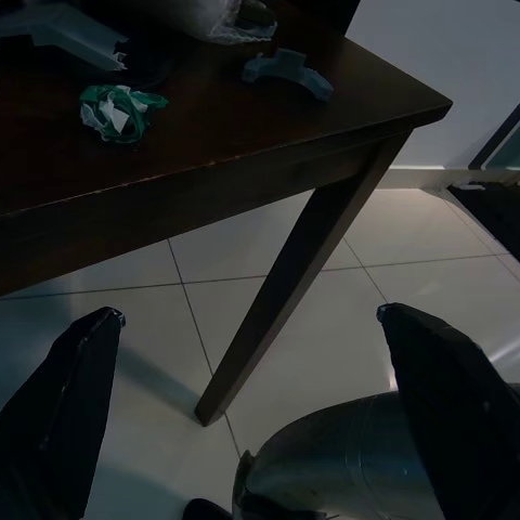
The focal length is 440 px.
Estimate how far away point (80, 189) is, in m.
0.216
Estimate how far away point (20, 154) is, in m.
0.222
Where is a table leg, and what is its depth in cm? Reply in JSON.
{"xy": [334, 205], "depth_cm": 48.2}
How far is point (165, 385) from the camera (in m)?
0.954
